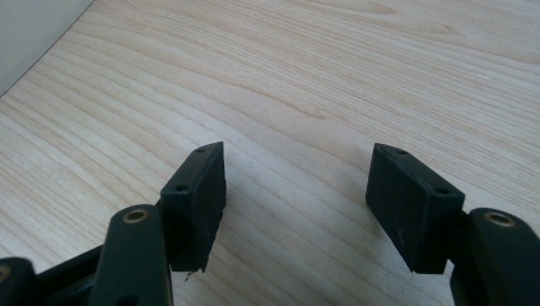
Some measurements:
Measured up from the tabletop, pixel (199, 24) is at 0.0 in.
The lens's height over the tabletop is 4.0 in.
